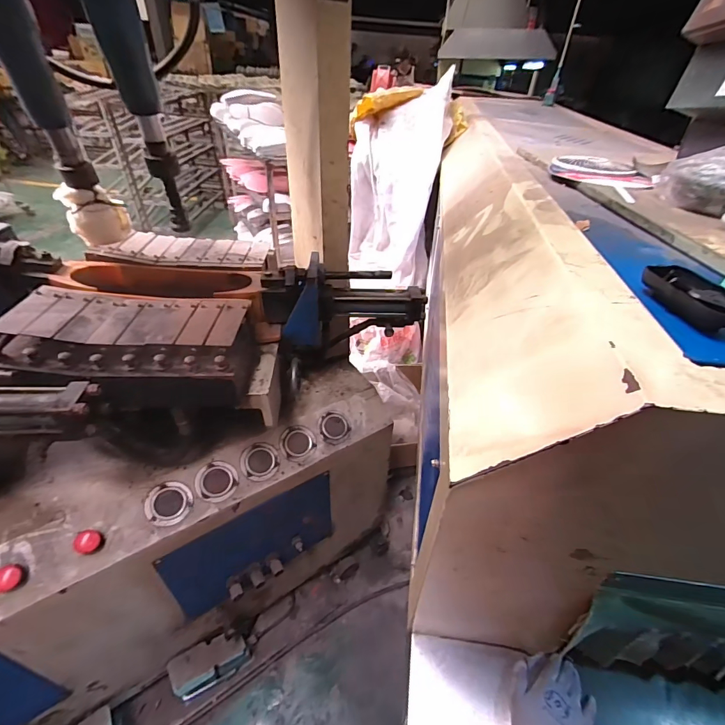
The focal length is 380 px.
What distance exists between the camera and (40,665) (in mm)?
819

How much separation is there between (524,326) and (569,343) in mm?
77

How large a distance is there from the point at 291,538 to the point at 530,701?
0.716 m

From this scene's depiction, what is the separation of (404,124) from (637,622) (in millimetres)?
2020

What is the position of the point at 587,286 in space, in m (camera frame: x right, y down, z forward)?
(0.262, -0.088, 0.428)

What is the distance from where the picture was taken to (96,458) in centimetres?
89.8

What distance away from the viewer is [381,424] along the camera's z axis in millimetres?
1073

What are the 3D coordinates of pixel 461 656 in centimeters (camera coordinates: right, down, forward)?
(16.5, 48.2, 60.7)

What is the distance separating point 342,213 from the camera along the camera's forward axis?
3.155ft

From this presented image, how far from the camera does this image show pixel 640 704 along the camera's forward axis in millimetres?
573

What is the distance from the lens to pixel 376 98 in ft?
5.883

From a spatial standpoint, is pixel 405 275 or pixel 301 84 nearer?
pixel 301 84

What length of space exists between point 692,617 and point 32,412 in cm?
97.9

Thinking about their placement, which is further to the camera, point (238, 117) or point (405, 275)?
point (238, 117)

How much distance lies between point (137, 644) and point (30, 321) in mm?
809

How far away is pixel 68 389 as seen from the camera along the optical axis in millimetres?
639

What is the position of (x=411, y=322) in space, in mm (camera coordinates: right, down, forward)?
(129, -104, 981)

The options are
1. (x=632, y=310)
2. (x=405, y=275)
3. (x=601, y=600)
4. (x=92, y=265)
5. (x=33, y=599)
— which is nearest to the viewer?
(x=632, y=310)

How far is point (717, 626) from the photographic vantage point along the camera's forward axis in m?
0.454

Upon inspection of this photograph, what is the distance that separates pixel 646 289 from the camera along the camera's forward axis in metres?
0.427

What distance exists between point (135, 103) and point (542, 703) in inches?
46.87

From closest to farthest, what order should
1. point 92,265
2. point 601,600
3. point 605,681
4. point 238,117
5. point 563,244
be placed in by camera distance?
point 601,600 < point 563,244 < point 605,681 < point 92,265 < point 238,117

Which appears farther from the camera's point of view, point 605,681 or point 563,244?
point 605,681
